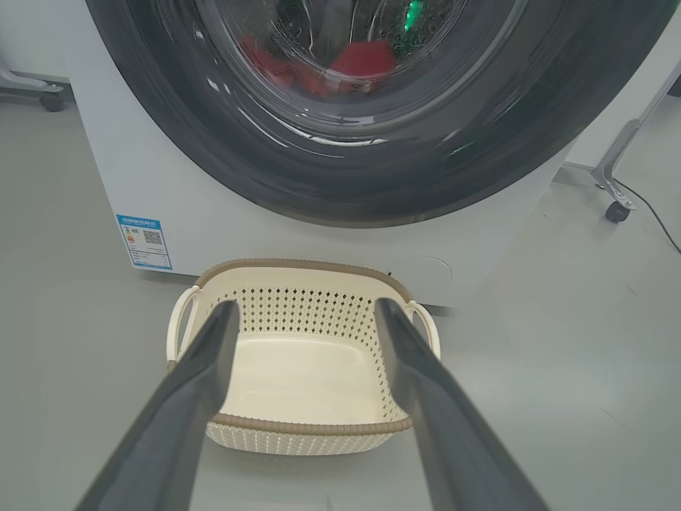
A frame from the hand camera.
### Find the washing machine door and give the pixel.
345,191

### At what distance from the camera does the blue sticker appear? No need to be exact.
48 centimetres

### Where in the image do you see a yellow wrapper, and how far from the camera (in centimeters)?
not found

